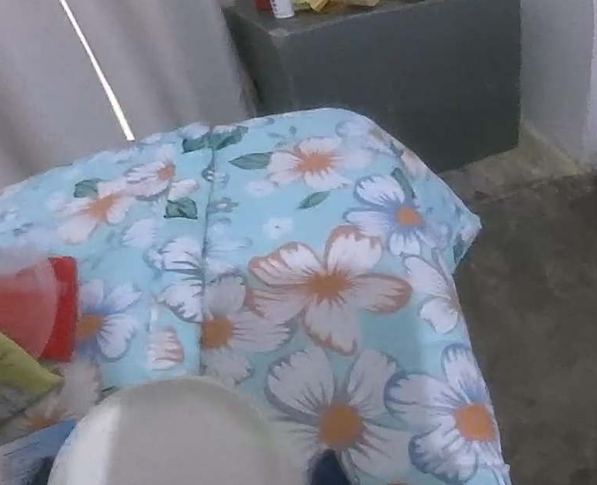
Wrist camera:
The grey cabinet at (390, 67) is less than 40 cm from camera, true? no
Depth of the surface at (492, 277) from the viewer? Maybe 83.4 cm.
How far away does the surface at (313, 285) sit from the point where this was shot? Maybe 22.9 cm.
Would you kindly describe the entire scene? A light blue cloth printed with large white and orange flowers and green leaves covers a surface in the centre of an indoor space. A pale rounded object is at the bottom edge, with red and yellow-green items to its left. Behind the cloth are a pale grey curtain-like backdrop and a dark grey structure with small items on top, while a dark floor is visible on the right.
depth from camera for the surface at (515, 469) About 58.1 cm.
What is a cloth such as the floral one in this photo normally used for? It is normally used to cover and protect or decorate a surface.
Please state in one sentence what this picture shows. The picture shows a surface covered with a light blue floral cloth, with several objects near the lower left and a dark grey block-like structure behind it.
